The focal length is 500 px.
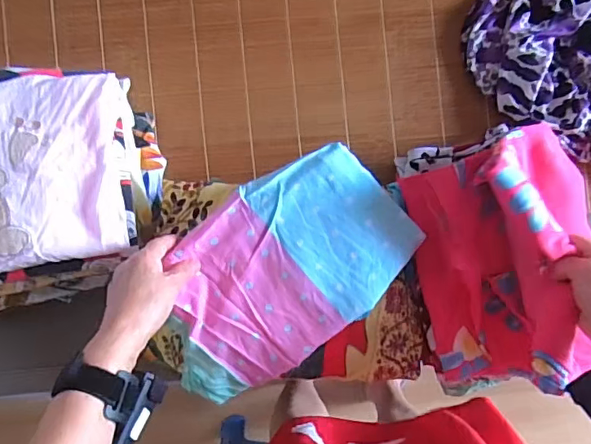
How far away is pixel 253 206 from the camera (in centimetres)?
51.4

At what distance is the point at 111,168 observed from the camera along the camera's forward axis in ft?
1.764

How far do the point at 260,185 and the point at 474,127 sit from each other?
0.989 ft

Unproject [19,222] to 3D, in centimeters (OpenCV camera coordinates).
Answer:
(-27.2, 0.0, 50.3)

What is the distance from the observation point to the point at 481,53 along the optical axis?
62.5 cm

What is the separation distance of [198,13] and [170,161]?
0.642ft

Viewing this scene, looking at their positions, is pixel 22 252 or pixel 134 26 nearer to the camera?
pixel 22 252

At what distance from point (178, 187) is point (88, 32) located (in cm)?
26.4

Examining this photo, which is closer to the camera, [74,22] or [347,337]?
[347,337]

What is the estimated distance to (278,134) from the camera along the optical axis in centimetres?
64.1

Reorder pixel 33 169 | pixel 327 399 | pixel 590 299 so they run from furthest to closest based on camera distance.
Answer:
pixel 327 399 → pixel 33 169 → pixel 590 299

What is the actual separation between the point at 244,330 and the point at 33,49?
45.4 centimetres

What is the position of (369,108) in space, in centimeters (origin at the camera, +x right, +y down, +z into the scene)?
(9.6, -14.7, 64.1)

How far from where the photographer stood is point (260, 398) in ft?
4.586

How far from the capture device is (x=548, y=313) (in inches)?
19.23

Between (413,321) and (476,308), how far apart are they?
0.072 meters

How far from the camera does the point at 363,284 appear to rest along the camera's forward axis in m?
0.513

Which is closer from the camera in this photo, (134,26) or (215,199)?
(215,199)

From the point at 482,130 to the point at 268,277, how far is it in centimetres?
34.0

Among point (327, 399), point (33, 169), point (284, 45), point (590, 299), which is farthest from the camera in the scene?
point (327, 399)

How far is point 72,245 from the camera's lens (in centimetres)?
51.5

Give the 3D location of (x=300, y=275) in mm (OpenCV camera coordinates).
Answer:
(5, 55, 512)

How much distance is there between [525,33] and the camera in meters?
0.607
